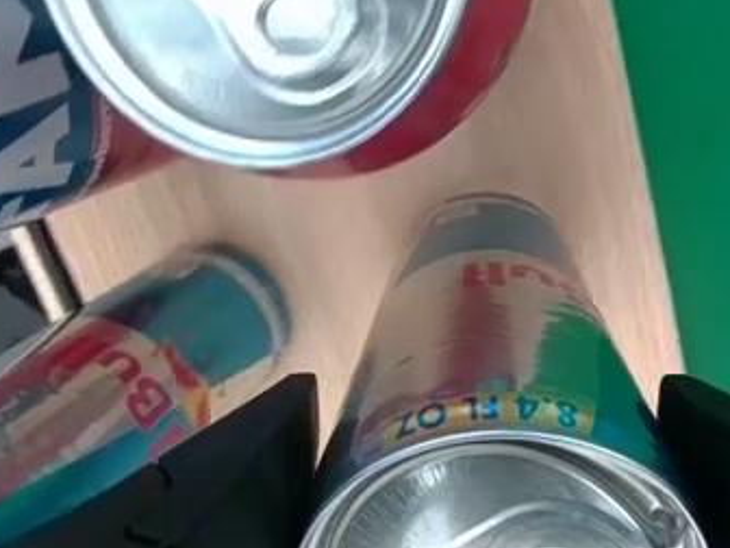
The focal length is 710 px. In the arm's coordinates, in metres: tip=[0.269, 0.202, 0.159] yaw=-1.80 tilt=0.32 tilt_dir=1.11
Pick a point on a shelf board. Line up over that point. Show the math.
Shelf board: at (581, 105)
Going straight down, the gripper lands at: (491, 408)
Error right in the picture ≈ -0.003 m
Error up in the picture ≈ 0.042 m
Picture right, in the arm's axes = (cos(yaw), sin(yaw)) = (cos(-1.80), sin(-1.80)) = (-0.227, -0.974)
Picture up, in the arm's axes = (-sin(yaw), cos(yaw)) = (0.974, -0.227)
Move = error right × picture right + error up × picture up = -0.003 × (-0.227, -0.974) + 0.042 × (0.974, -0.227) = (0.042, -0.007) m
New position = tip + move = (0.269, 0.202) + (0.042, -0.007) = (0.311, 0.195) m
Distance to move = √(0.042² + (-0.007)²) = 0.043 m
Already lined up (within 0.02 m)? 0.043 ≥ 0.02, so no
